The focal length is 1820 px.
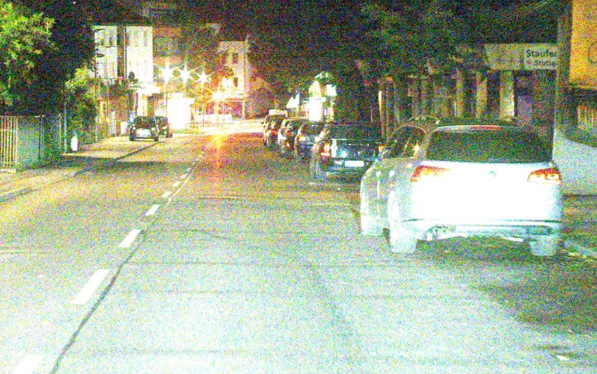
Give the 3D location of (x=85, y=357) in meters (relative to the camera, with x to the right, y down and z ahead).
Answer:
(-1.31, 1.04, 11.18)

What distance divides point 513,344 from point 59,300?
167 inches

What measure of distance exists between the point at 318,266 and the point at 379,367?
6.97 m

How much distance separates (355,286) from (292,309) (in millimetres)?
1924

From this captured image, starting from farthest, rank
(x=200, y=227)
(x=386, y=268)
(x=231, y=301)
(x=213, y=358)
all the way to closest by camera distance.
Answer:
(x=200, y=227)
(x=386, y=268)
(x=231, y=301)
(x=213, y=358)

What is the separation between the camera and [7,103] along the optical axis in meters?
48.4

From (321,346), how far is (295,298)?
2.92 meters

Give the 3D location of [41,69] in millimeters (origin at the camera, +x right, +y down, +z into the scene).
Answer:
(-6966, -3168, 49047)

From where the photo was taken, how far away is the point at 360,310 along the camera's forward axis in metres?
14.0

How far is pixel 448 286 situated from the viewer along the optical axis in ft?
53.1

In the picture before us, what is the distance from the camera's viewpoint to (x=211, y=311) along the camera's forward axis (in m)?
13.8

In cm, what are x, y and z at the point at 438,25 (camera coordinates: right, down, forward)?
(329, -376, 4271)

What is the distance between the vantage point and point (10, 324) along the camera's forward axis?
42.4 ft

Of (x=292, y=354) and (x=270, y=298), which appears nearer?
(x=292, y=354)

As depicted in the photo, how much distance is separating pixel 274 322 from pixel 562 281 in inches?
175

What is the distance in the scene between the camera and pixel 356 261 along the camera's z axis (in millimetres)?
18653

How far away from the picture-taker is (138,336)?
12246 millimetres

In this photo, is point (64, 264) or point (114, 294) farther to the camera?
point (64, 264)

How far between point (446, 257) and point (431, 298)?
443 cm

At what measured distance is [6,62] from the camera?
4799 centimetres

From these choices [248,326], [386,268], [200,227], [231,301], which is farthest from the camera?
[200,227]

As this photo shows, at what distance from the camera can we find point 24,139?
1900 inches

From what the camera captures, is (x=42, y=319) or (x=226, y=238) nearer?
(x=42, y=319)
